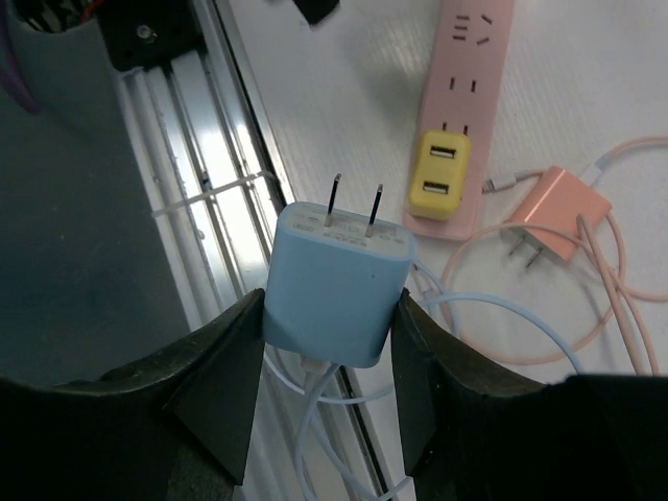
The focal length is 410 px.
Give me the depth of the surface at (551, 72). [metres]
Depth: 0.266 m.

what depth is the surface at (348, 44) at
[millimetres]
287 mm or so.

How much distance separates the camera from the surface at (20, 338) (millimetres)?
Roughly 310 mm.

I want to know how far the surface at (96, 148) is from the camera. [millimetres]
The camera is 307 mm from the surface at (96, 148).

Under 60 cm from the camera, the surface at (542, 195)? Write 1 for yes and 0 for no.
1

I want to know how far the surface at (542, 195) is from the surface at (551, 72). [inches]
~3.5 in

